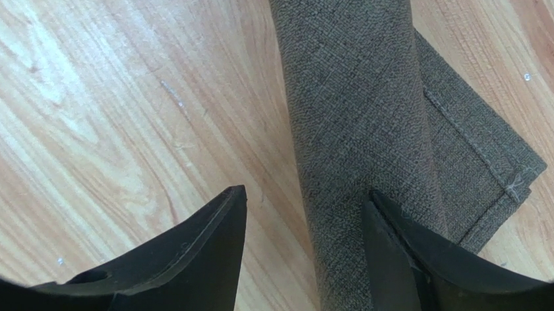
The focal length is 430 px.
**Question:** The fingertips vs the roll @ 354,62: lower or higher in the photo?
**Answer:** Lower.

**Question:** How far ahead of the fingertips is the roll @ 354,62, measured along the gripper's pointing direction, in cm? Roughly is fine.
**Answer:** 3 centimeters.

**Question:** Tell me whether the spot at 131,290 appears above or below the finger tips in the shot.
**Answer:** Below.

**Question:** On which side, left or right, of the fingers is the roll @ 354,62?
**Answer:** Right.

